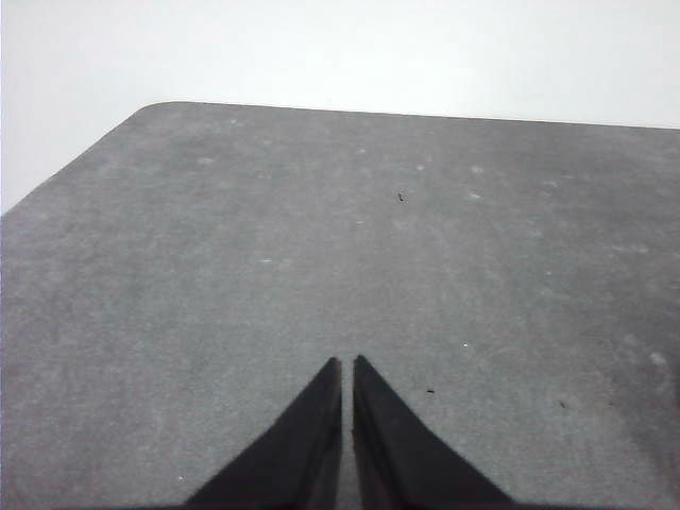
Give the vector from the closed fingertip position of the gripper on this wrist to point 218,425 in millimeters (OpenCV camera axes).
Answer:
(-67, 57, 123)

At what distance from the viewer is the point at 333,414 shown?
9.7 cm

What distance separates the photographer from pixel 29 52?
66.0 cm

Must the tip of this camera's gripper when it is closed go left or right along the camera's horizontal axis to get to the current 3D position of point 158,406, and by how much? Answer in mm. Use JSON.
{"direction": "left", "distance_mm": 100}

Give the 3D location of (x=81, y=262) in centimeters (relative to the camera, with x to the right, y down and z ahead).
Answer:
(-19.7, 0.5, 35.9)

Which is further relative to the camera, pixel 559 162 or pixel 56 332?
pixel 559 162

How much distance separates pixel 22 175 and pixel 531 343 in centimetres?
78.6

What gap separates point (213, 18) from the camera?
25.30 inches

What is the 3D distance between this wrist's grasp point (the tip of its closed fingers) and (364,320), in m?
0.197

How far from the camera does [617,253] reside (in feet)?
1.339

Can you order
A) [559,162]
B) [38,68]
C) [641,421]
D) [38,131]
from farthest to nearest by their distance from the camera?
[38,131] → [38,68] → [559,162] → [641,421]

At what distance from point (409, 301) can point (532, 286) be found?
0.098 metres

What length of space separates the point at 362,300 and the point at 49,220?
0.278 metres

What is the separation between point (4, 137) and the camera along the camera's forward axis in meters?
0.721

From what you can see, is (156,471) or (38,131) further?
(38,131)

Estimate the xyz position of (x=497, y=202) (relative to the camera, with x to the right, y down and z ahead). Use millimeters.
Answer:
(149, -53, 481)

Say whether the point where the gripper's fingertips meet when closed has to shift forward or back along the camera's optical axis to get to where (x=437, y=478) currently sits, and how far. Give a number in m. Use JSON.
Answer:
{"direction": "back", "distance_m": 0.051}

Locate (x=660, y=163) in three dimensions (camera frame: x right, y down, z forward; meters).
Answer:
(0.383, -0.114, 0.595)

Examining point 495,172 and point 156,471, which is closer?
point 156,471

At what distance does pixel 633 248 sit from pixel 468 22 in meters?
0.391

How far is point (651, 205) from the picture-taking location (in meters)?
0.492

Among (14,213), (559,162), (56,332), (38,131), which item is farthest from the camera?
(38,131)

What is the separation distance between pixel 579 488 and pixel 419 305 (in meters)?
0.144

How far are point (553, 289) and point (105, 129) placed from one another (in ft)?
2.162

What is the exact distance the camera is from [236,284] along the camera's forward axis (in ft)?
1.133

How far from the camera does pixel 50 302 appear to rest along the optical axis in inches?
12.58

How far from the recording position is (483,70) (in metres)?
0.680
